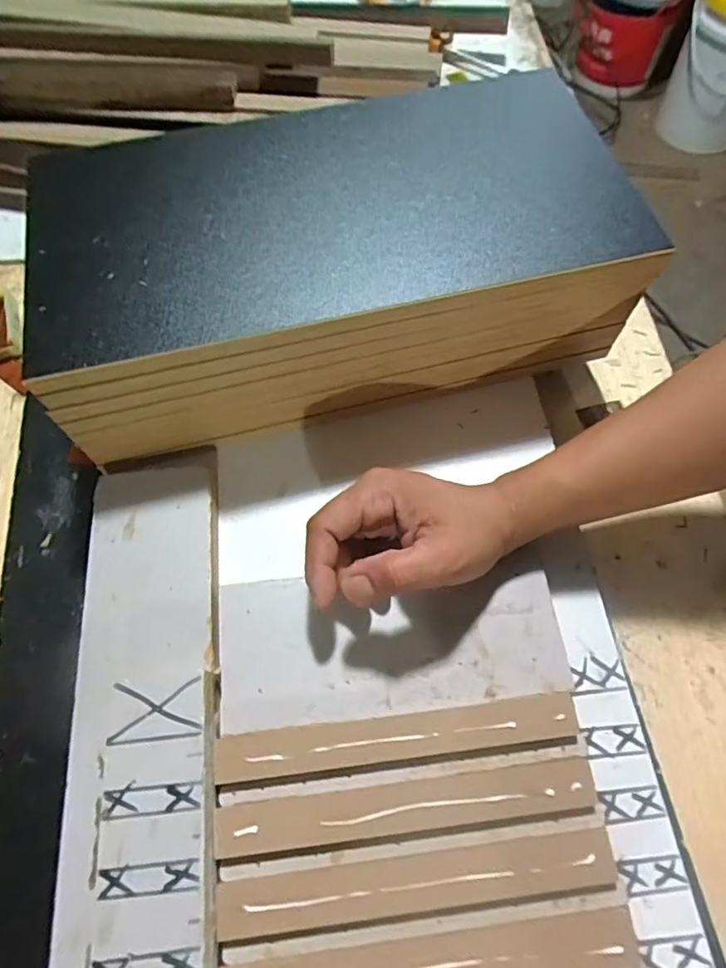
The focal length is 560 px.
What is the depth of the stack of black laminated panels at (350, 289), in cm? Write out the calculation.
Edges: (24, 350), (668, 236)
Physical size ≈ 43.4 cm
Size in pixels = √((668 - 24)² + (350 - 236)²) = 654 px
Depth = focal length × physical size / size in pixels = 560 × 43.4 / 654 = 37.2 cm
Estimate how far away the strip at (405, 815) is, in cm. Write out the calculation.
Edges: (214, 835), (593, 784)
Physical size ≈ 18.3 cm
Size in pixels = √((593 - 214)² + (835 - 784)²) = 382 px
Depth = focal length × physical size / size in pixels = 560 × 18.3 / 382 = 26.8 cm
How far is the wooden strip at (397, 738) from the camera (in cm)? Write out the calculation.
Edges: (214, 763), (574, 711)
Physical size ≈ 18.5 cm
Size in pixels = √((574 - 214)² + (763 - 711)²) = 364 px
Depth = focal length × physical size / size in pixels = 560 × 18.5 / 364 = 28.5 cm
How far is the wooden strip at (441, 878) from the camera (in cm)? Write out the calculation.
Edges: (217, 913), (613, 855)
Physical size ≈ 18.4 cm
Size in pixels = √((613 - 217)² + (913 - 855)²) = 400 px
Depth = focal length × physical size / size in pixels = 560 × 18.4 / 400 = 25.8 cm
